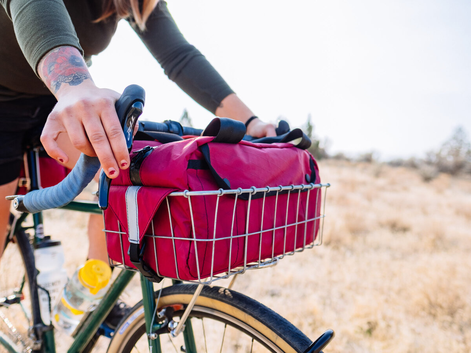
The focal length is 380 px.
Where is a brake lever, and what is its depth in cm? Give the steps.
Pixel: (128, 125)
Opposite edges: (99, 207), (137, 85)
Size in pixels = sqrt((137 - 99)^2 + (207 - 85)^2) = 128 px
Physical size ≈ 13.4 cm
Distance from the camera = focal length * physical size / size in pixels = 380 * 13.4 / 128 = 39.8 cm
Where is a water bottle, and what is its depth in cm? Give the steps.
Pixel: (49, 275)
Opposite edges: (47, 324), (49, 236)
Size in pixels = sqrt((49 - 47)^2 + (324 - 236)^2) = 88 px
Physical size ≈ 19.2 cm
Distance from the camera = focal length * physical size / size in pixels = 380 * 19.2 / 88 = 82.9 cm
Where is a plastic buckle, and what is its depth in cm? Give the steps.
Pixel: (141, 263)
Opposite edges: (129, 244), (156, 282)
Size in pixels = sqrt((156 - 129)^2 + (282 - 244)^2) = 47 px
Physical size ≈ 5.8 cm
Distance from the camera = focal length * physical size / size in pixels = 380 * 5.8 / 47 = 46.9 cm
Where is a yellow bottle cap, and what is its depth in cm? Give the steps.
Pixel: (94, 275)
Opposite edges: (90, 292), (101, 260)
Size in pixels = sqrt((101 - 90)^2 + (292 - 260)^2) = 34 px
Physical size ≈ 6.9 cm
Distance from the camera = focal length * physical size / size in pixels = 380 * 6.9 / 34 = 77.1 cm
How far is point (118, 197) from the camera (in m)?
0.480
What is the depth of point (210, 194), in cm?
43.8
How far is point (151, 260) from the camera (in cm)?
48.0
